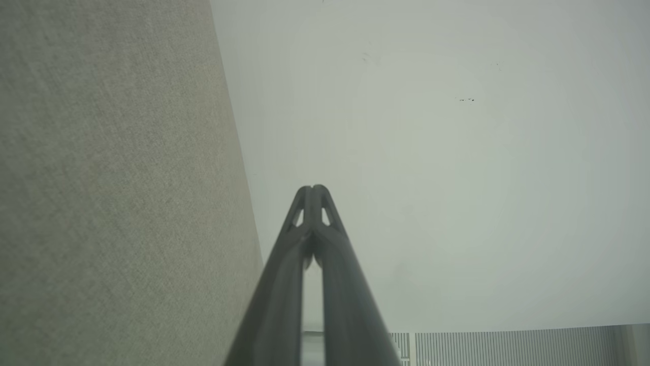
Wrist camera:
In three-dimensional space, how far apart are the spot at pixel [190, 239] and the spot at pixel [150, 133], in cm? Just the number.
11.5
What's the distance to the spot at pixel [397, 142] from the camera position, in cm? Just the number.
67.5
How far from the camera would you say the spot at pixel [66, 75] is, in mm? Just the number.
130
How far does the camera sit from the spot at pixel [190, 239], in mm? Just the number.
254
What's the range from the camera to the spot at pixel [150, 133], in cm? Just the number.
19.8
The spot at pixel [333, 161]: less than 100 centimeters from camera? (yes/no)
yes
